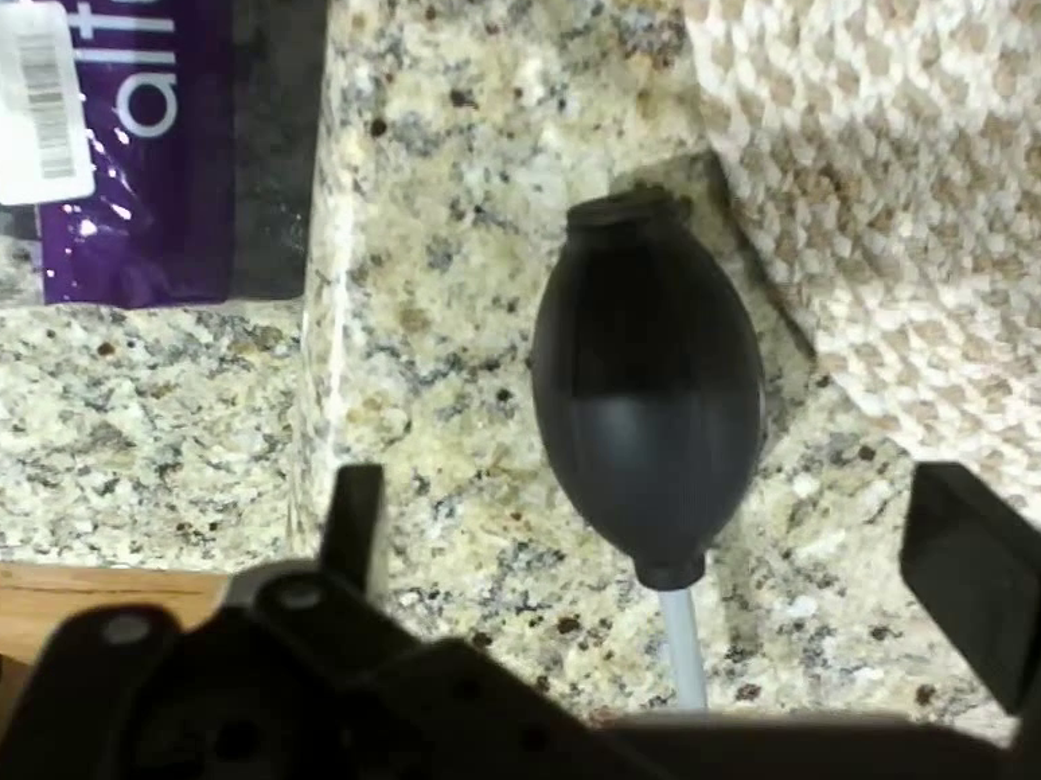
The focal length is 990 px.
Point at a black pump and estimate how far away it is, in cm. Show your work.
Pixel: (646, 365)
Opposite edges: (536, 404), (762, 398)
Apparent span = √((762 - 536)² + (404 - 398)²) = 226 px
Physical span ≈ 5.1 cm
Distance from the camera = focal length × physical span / apparent span = 990 × 5.1 / 226 = 22.3 cm
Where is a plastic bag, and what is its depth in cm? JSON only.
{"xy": [191, 2], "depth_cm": 27.9}
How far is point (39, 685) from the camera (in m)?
0.10
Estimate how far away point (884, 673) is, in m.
0.31
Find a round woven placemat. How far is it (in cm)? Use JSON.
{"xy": [1017, 100], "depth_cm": 24.6}
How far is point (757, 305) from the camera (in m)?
0.26
